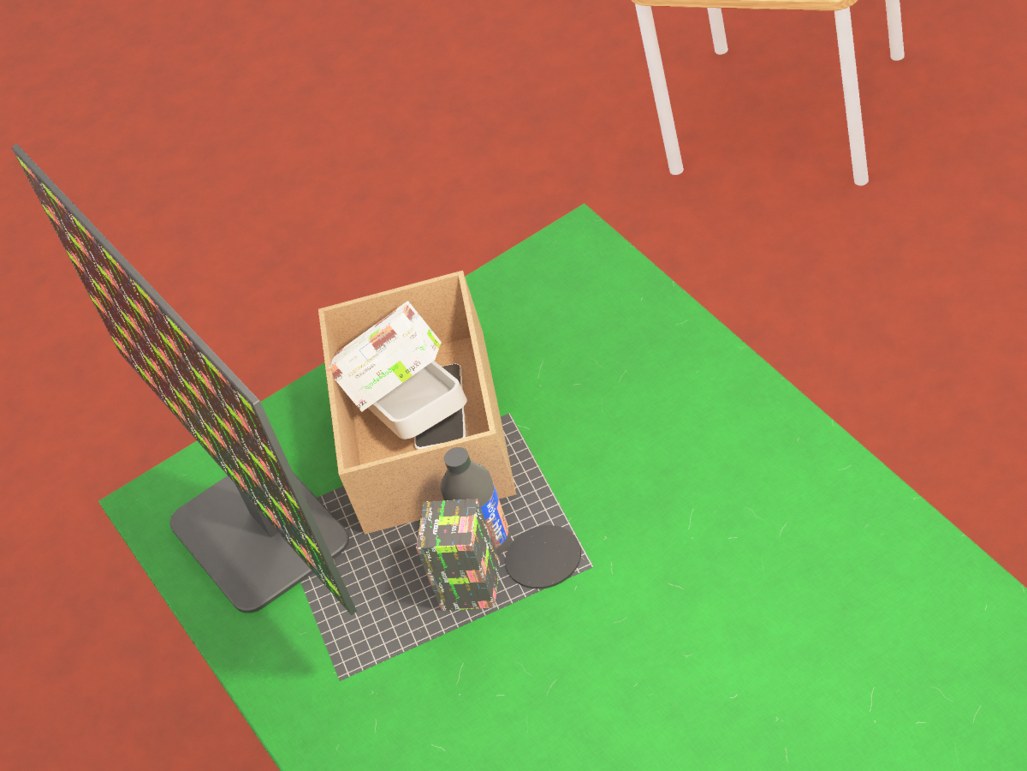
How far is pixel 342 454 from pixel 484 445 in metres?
0.179

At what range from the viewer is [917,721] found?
2.167 meters

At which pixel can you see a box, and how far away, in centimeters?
(384, 356), 254.1 centimeters

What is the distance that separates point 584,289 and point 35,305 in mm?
1825

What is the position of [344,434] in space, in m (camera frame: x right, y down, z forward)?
(-0.215, 0.063, 2.519)

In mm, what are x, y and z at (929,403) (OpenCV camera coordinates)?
(734, 32, 3483)

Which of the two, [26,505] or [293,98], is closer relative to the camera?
[26,505]

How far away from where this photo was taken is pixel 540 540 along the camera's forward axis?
8.013ft

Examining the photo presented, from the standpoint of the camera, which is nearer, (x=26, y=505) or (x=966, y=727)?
(x=966, y=727)

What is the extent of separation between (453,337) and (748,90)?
1.654 m

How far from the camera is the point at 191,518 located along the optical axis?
101.71 inches

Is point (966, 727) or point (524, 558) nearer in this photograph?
point (966, 727)

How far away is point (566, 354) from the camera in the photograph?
265.2 cm

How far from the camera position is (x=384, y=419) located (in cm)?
256.7

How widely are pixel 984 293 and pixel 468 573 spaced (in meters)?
1.627

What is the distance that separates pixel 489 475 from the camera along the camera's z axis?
2381 millimetres

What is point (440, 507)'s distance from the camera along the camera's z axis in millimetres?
2350

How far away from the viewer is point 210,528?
256.5cm
